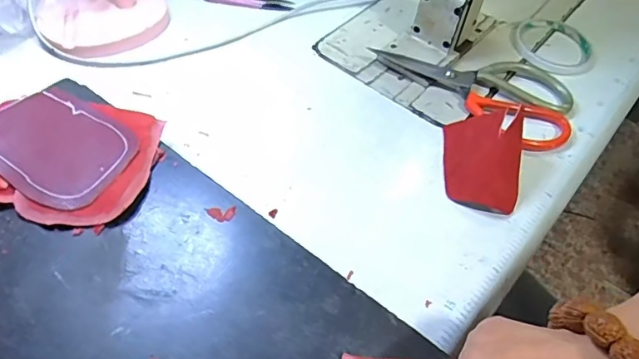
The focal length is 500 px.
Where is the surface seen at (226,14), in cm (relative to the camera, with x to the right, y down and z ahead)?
(-10.4, -18.6, 56.5)

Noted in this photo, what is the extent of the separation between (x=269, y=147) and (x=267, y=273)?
145 mm

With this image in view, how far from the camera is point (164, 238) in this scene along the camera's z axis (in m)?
0.350

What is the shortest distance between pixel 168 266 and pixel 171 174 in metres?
0.078

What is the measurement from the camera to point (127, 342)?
30.3cm

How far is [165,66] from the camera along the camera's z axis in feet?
1.638

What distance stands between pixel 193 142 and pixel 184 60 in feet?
0.376

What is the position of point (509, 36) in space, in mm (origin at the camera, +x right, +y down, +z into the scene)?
(217, -163, 572)

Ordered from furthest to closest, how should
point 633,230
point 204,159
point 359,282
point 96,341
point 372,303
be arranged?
1. point 633,230
2. point 204,159
3. point 359,282
4. point 372,303
5. point 96,341

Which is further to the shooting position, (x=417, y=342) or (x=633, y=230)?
(x=633, y=230)

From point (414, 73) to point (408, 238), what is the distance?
192 millimetres

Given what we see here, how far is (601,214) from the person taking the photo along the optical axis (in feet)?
4.502

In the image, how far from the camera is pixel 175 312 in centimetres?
31.8

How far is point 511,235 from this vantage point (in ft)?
1.335

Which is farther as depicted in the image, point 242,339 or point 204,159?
point 204,159

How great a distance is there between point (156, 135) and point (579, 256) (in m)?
1.204

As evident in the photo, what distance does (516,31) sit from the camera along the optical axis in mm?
571

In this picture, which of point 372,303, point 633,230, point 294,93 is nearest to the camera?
point 372,303

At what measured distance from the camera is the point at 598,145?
0.477m

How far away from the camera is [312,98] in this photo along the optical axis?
485mm

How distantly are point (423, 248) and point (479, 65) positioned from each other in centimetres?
25.1

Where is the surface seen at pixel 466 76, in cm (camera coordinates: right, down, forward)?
(14.7, -10.3, 50.1)

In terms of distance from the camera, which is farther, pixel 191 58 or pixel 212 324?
pixel 191 58
